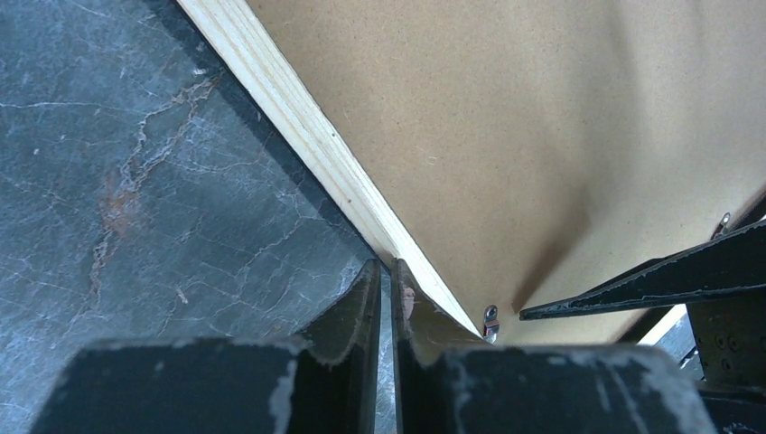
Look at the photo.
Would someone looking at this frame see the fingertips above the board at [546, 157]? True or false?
false
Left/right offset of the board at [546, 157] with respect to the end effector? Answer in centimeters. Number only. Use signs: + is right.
7.5
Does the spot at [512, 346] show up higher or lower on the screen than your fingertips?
lower
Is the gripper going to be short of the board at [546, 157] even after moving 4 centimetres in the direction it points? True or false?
true
